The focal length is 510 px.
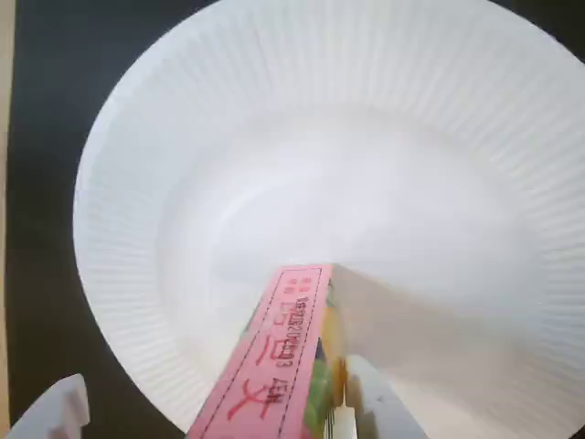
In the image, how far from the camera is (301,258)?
0.519ft

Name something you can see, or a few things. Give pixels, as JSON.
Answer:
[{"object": "pink box", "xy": [279, 361]}, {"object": "white dish", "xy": [184, 120]}, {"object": "grey mat", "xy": [46, 110]}]

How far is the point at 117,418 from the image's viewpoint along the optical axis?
0.22 meters
